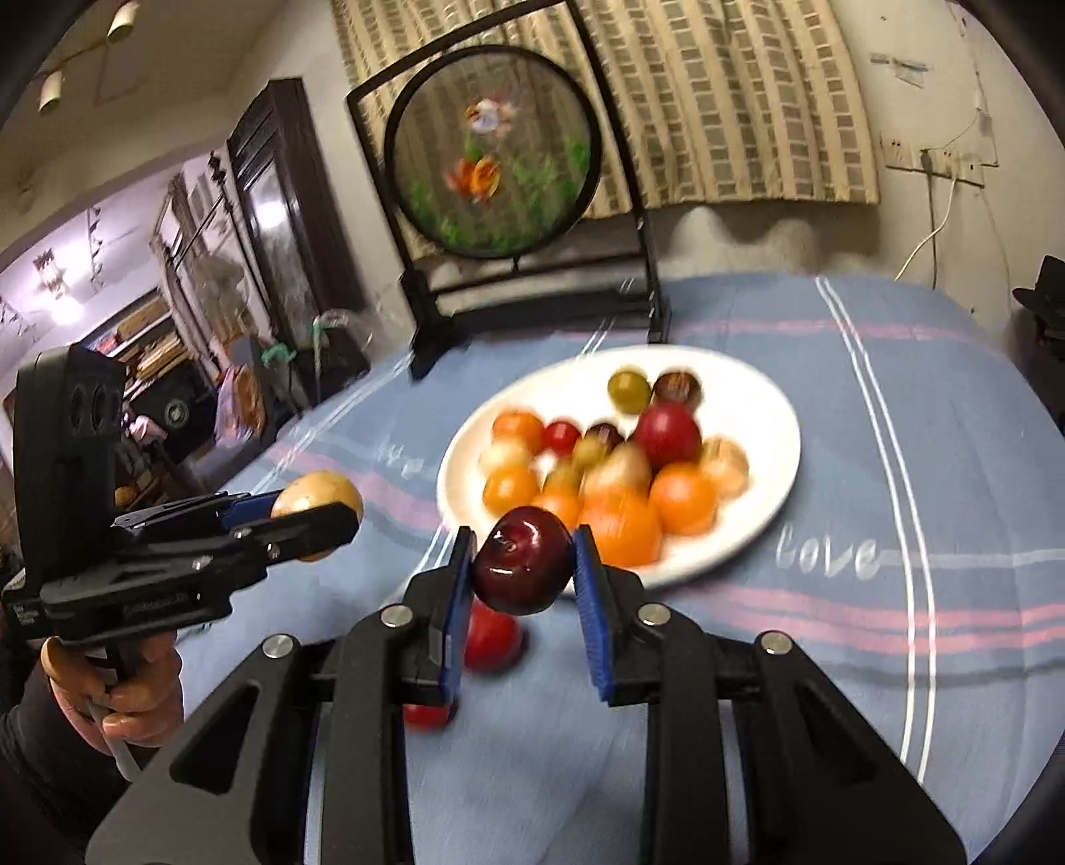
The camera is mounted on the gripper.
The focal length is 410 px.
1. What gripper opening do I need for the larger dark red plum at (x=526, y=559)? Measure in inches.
about 1.0 in
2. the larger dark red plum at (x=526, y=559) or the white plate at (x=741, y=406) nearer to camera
the larger dark red plum
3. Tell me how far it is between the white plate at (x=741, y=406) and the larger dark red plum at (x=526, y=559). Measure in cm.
about 24.4 cm
